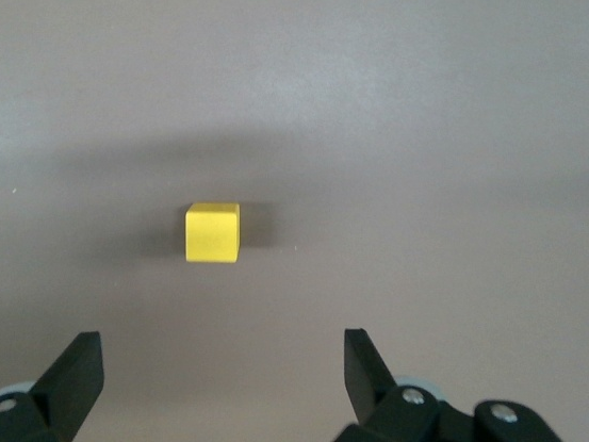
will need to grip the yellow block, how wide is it About 52 mm
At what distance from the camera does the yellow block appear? About 398 mm
